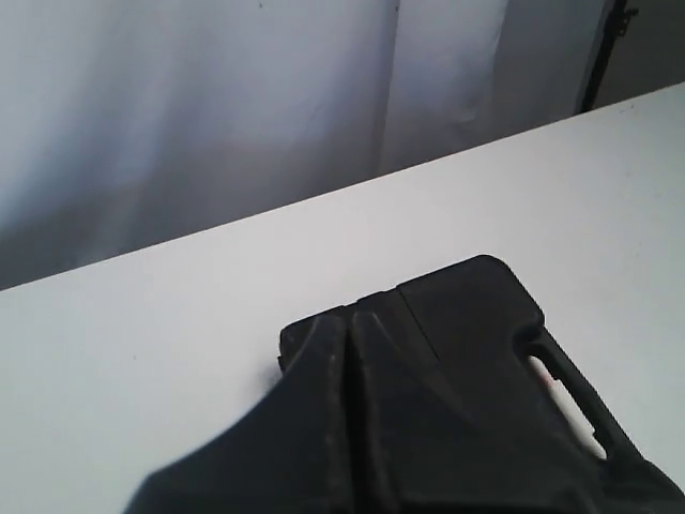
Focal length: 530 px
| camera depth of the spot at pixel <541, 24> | 30.8 in. |
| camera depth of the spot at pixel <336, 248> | 22.1 in. |
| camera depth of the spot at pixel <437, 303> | 17.4 in. |
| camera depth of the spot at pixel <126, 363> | 19.2 in. |
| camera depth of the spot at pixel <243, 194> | 30.7 in. |
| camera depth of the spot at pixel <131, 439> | 17.4 in. |
